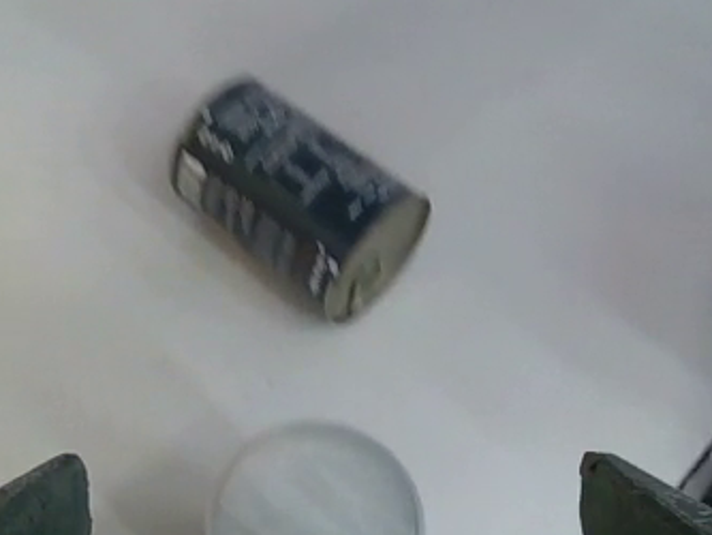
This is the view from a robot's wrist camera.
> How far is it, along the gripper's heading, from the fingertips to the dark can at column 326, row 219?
Approximately 20.9cm.
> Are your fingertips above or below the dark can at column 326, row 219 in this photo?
Below.
